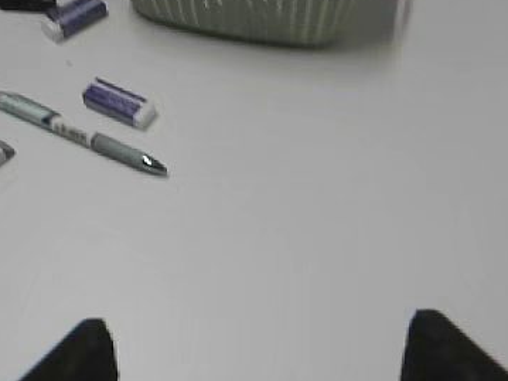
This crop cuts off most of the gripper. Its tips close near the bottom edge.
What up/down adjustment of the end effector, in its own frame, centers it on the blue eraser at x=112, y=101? Go 4.9 centimetres down.
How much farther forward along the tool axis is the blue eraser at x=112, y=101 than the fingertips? It's 37.9 centimetres.
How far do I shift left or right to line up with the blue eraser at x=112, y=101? That's 9.8 centimetres left.
